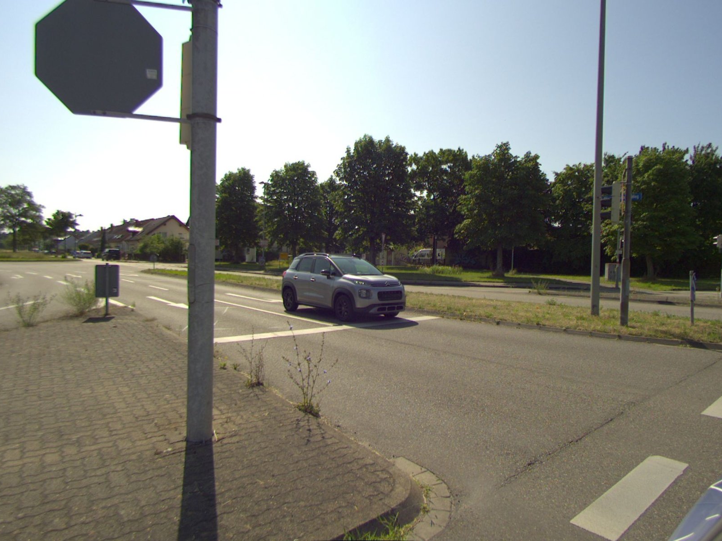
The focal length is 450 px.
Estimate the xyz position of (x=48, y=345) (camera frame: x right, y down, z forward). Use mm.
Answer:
(-4869, 1117, 7039)

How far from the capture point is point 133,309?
458 inches

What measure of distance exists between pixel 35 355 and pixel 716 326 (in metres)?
12.4

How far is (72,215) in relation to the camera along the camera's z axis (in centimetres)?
6693

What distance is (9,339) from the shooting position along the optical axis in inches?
295

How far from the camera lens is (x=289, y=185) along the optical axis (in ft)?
155

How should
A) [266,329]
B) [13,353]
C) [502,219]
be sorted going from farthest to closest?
[502,219] > [266,329] > [13,353]

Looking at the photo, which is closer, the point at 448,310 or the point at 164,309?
the point at 448,310

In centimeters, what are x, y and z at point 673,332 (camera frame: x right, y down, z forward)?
(600, 114, 857)

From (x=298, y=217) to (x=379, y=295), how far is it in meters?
35.5

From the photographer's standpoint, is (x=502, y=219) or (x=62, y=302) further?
(x=502, y=219)

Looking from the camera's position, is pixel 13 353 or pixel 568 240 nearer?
pixel 13 353

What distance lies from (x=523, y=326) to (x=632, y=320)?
7.53 ft

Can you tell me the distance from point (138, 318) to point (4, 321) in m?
3.01

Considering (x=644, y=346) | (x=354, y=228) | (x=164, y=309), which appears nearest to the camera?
(x=644, y=346)

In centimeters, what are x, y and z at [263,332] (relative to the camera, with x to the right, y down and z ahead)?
(-196, 121, 909)

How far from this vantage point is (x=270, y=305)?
1398 centimetres

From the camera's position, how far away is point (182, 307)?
13183 mm

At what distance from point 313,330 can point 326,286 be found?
222 centimetres

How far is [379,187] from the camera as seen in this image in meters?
38.3

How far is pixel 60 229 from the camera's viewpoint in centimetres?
6620

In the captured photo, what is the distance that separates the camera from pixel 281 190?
1793 inches

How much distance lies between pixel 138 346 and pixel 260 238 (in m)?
47.9
